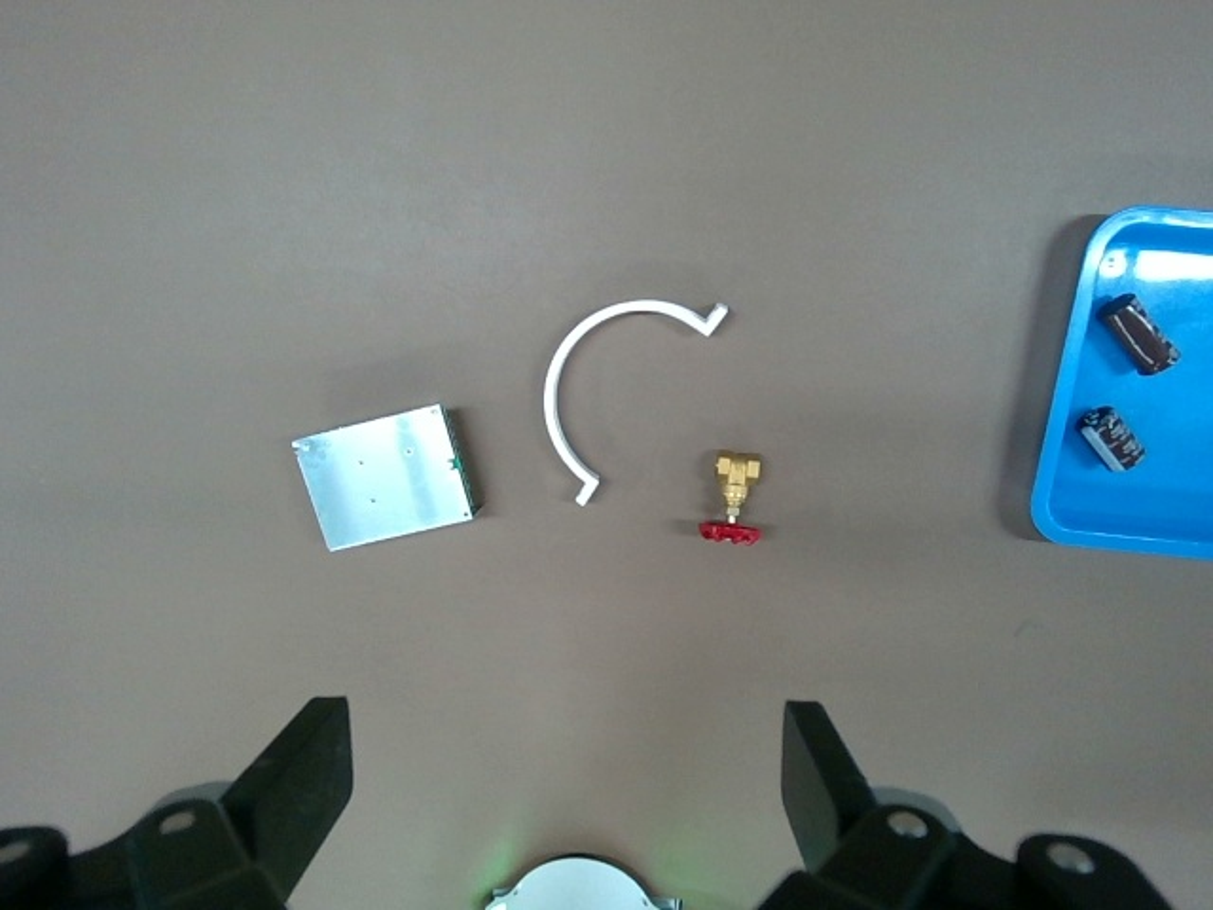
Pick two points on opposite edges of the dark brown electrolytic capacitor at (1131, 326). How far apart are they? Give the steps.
Real size ≈ 6.5 cm
Edge pixels: (1112, 302), (1164, 368)
Size in pixels = sqrt((1164 - 1112)^2 + (368 - 302)^2) = 84 px
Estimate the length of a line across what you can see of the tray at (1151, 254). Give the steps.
Real size ≈ 26.4 cm
Edge pixels: (1122, 211), (1122, 548)
Size in pixels = 548 - 211 = 337 px
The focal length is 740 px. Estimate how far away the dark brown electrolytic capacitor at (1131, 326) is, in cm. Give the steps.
Depth = focal length * real size / size in pixels = 740 * 6.5 / 84 = 57.3 cm
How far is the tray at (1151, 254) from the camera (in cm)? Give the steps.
Depth = focal length * real size / size in pixels = 740 * 26.4 / 337 = 58.0 cm
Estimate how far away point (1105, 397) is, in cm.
59.6
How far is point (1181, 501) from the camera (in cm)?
61.2
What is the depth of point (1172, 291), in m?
0.576
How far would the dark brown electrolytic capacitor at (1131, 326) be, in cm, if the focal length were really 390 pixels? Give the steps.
Depth = focal length * real size / size in pixels = 390 * 6.5 / 84 = 30.2 cm
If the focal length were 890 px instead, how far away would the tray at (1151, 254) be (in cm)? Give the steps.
Depth = focal length * real size / size in pixels = 890 * 26.4 / 337 = 69.7 cm
